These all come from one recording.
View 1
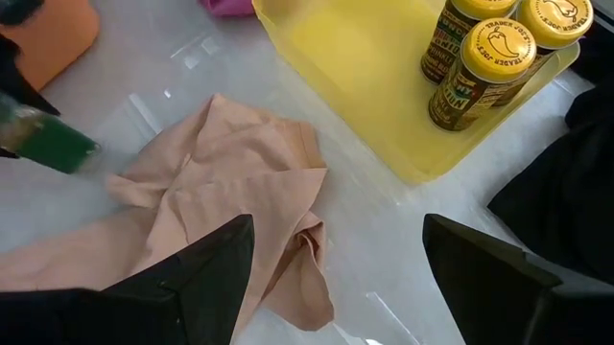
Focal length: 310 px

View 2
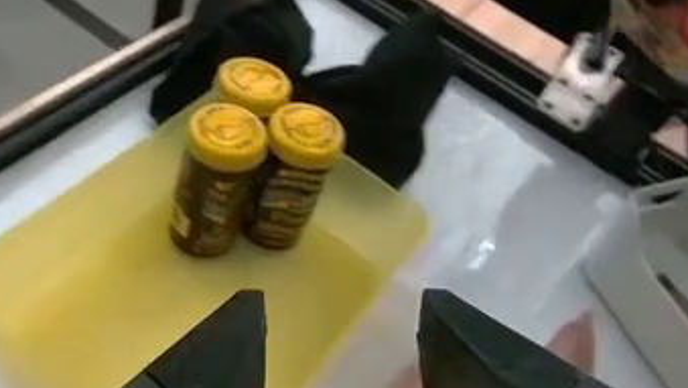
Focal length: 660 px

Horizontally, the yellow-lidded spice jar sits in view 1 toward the right.
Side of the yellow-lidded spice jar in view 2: left.
